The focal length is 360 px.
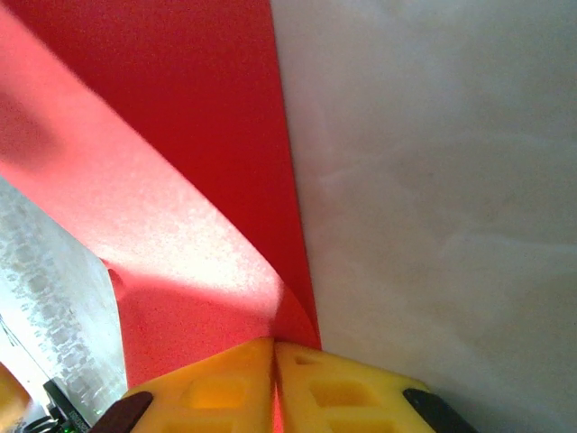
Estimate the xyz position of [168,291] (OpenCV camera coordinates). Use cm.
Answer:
(-4.0, 2.4, 11.6)

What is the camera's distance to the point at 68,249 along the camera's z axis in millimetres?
176

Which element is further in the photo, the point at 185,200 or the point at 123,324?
the point at 123,324

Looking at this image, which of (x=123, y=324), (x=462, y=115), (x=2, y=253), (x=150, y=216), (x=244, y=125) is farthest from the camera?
(x=2, y=253)

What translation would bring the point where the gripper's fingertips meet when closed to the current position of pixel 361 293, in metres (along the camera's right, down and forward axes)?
(0.013, -0.022, -0.028)

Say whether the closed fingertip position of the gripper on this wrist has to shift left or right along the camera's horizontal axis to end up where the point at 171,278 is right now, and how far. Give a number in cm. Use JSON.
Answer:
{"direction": "left", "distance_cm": 3.7}

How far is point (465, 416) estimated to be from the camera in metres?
0.060

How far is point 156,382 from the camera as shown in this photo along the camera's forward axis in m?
0.067

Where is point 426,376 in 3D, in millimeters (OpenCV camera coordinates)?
(25, 28, 63)

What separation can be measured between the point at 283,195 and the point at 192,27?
0.033 m

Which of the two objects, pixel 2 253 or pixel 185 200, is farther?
pixel 2 253

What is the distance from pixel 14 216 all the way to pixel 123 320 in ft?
0.460

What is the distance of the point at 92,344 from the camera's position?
224mm

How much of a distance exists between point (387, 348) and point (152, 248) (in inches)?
2.90

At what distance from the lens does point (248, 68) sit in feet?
0.196

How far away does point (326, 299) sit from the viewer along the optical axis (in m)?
0.072

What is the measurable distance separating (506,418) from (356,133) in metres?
0.051

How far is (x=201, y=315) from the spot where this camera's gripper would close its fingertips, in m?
0.031

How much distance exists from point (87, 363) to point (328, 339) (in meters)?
0.250

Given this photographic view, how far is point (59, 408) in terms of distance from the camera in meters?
0.405

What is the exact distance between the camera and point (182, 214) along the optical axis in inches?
3.41

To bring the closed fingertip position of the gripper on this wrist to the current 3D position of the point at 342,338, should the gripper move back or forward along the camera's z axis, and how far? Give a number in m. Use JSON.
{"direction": "back", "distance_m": 0.020}

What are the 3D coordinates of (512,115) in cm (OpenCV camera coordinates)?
(2.6, -1.2, 4.1)

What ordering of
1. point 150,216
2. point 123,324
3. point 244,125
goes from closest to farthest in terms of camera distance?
point 244,125
point 150,216
point 123,324

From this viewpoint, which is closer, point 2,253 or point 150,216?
point 150,216

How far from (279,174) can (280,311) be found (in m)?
0.034

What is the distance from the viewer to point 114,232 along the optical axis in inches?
4.57
